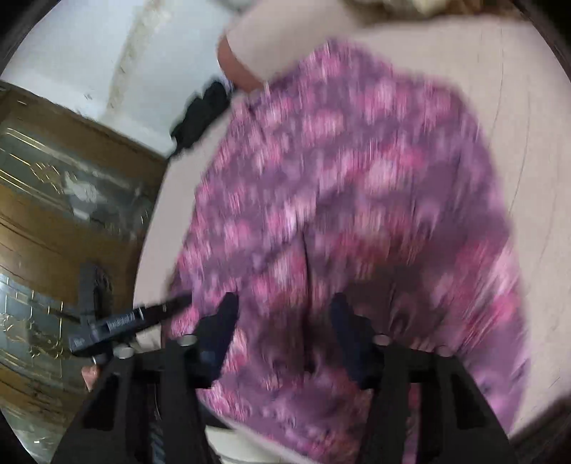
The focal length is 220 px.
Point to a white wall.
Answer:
[107, 54]

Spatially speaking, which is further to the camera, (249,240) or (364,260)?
(249,240)

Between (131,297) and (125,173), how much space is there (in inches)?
28.78

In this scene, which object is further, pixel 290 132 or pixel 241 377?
pixel 290 132

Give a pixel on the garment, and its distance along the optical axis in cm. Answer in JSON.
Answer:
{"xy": [357, 196], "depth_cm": 17.8}

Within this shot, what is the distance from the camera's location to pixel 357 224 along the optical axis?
16.9cm

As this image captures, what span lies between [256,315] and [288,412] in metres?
0.097

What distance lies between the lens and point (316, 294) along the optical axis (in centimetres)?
17.0

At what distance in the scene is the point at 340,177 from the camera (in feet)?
0.650

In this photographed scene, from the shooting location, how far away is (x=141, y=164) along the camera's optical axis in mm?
1105

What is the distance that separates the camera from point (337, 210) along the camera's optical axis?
18.7 cm

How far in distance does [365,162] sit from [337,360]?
16.7cm

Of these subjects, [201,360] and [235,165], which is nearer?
[201,360]

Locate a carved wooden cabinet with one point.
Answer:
(54,214)

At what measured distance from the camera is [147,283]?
1.762 ft

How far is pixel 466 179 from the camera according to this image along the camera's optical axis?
11.5cm

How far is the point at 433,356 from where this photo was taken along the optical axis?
0.209 feet

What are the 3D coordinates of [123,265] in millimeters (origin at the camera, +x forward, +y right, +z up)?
(991, -904, -146)

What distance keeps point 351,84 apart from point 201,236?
1.080 feet

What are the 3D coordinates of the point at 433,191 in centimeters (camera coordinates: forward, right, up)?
(13.3, 11.0, 3.5)
